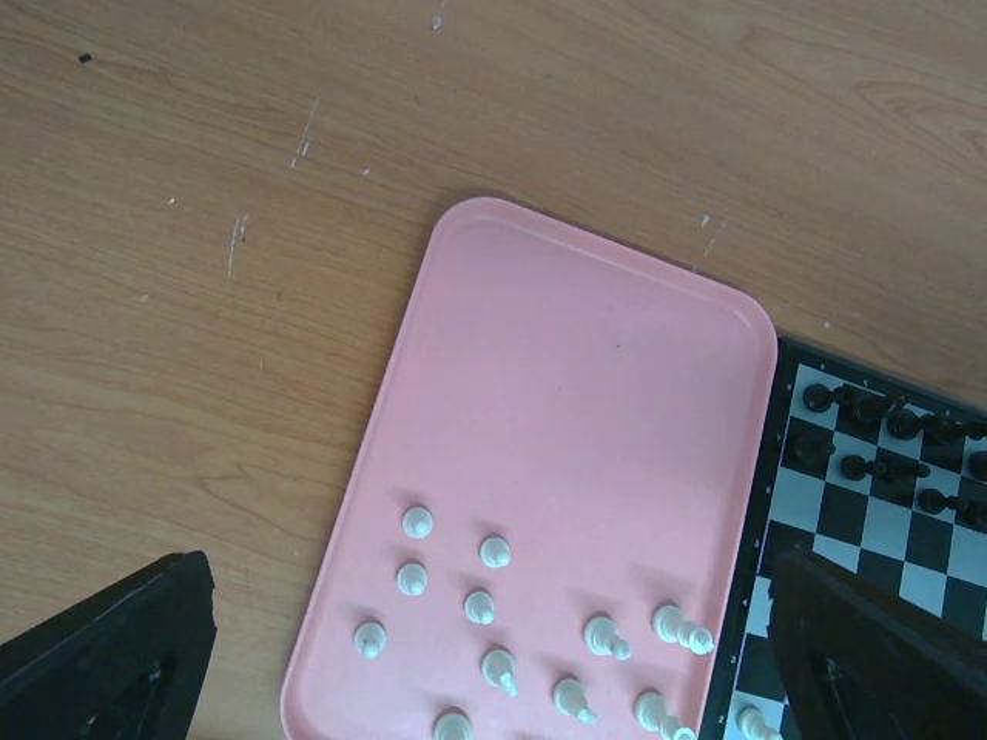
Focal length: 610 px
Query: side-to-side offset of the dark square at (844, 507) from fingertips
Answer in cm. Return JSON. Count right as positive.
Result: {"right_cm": 21.1}
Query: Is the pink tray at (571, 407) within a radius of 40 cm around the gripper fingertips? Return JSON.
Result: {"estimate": true}
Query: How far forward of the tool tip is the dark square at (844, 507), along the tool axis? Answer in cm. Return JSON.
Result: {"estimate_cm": 22.0}
